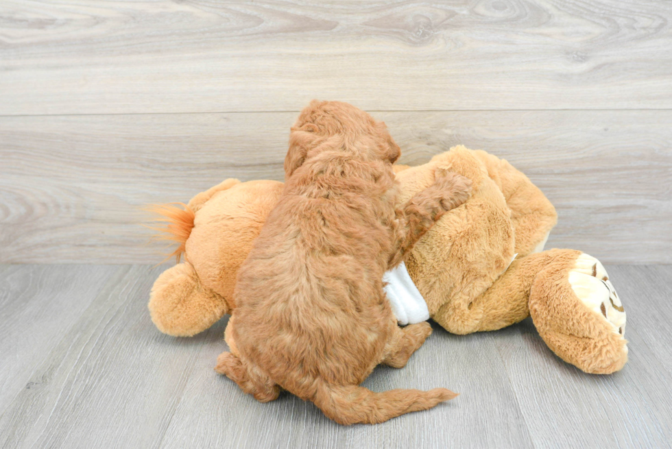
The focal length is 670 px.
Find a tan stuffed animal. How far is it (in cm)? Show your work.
Position in the image: (440, 266)
Opposite edges: (169, 232), (608, 280)
Span in the image = sqrt((608 - 169)**2 + (280 - 232)**2) = 442 px
Real span ~ 48.3 cm
Depth = focal length * real span / span in the image = 670 * 48.3 / 442 = 73.2 cm
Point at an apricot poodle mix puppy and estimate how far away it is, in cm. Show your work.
Position in the image: (333, 273)
Opposite edges: (314, 402), (358, 109)
Span in the image = sqrt((358 - 314)**2 + (402 - 109)**2) = 296 px
Real span ~ 28.0 cm
Depth = focal length * real span / span in the image = 670 * 28.0 / 296 = 63.4 cm
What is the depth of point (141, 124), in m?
0.857
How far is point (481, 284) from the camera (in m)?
0.727
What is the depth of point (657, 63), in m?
0.801
